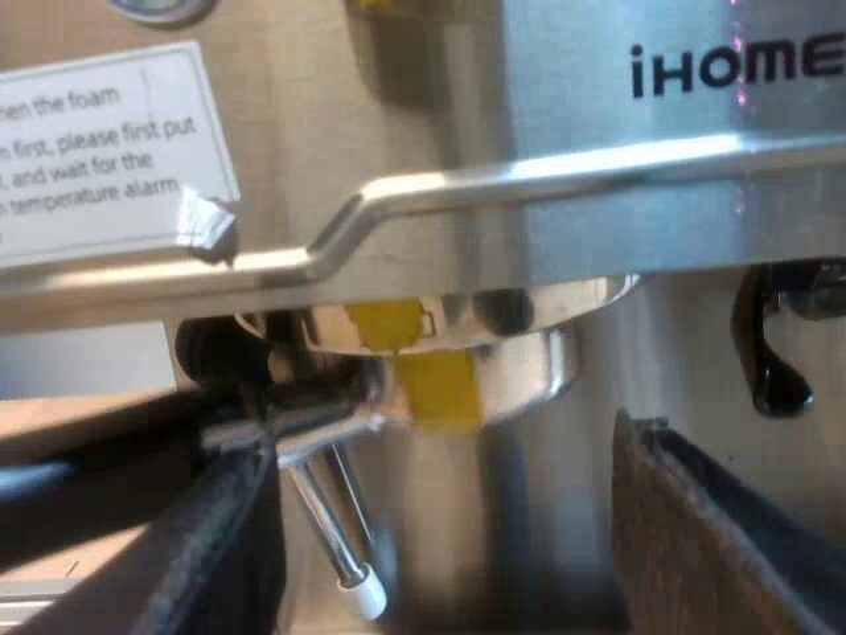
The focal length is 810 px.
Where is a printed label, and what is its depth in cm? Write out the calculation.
Pixel: (105, 146)
Edge pixels: (93, 58), (123, 250)
Apparent size = sqrt((123 - 93)^2 + (250 - 58)^2) = 194 px
Actual size ≈ 2.6 cm
Depth = focal length * actual size / apparent size = 810 * 2.6 / 194 = 10.9 cm
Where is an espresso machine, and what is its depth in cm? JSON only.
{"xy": [661, 159], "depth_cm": 10.7}
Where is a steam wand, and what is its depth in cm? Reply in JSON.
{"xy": [325, 523], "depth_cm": 25.2}
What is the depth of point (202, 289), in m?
0.12
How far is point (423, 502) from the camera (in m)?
0.25
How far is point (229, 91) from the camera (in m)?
0.11
